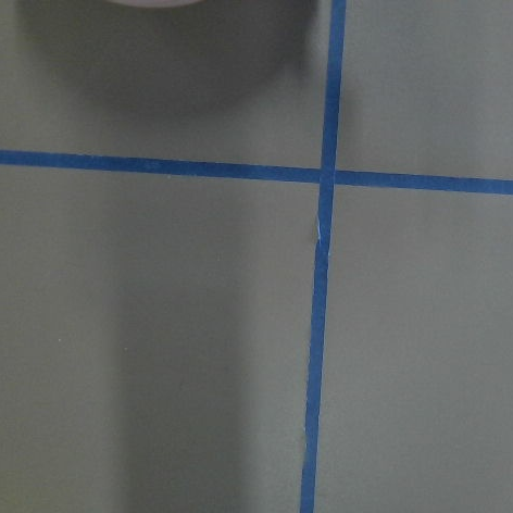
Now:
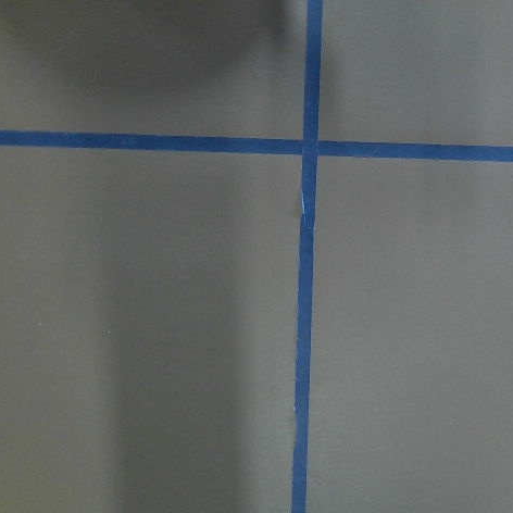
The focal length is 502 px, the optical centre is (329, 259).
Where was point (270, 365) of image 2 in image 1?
[282, 386]
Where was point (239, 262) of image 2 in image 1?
[256, 285]
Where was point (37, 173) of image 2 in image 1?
[63, 193]
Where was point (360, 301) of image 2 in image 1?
[371, 326]
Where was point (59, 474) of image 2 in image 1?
[72, 487]
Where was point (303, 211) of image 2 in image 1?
[319, 237]
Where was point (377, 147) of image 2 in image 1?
[392, 177]
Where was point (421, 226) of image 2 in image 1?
[432, 255]
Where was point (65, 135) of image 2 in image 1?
[92, 158]
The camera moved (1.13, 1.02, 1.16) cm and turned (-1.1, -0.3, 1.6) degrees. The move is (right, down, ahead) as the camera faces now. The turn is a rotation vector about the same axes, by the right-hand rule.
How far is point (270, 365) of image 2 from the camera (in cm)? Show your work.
Same point in image 1: (282, 386)
Lens distortion: small
Corrected for the turn = (282, 386) rotated by (1.1, 0.3, -1.6) degrees = (288, 377)
Disparity in x = 288 - 270 = 18 px
Pixels from centre = 288 - 329 = -41 px
Depth = (focal length · move right - pixels from centre · move ahead) / disparity = (502 · 1.13 - (-41) · 1.16) / 18 = (567.26 - (-47.56)) / 18 = 614.82 / 18 = 34.2 cm
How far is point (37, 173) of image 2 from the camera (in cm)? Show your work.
Same point in image 1: (63, 193)
Lens distortion: small
Corrected for the turn = (63, 193) rotated by (1.1, 0.3, -1.6) degrees = (64, 191)
Disparity in x = 64 - 37 = 27 px
Pixels from centre = 64 - 329 = -265 px
Depth = (focal length · move right - pixels from centre · move ahead) / disparity = (502 · 1.13 - (-265) · 1.16) / 27 = (567.26 - (-307.4)) / 27 = 874.66 / 27 = 32.4 cm
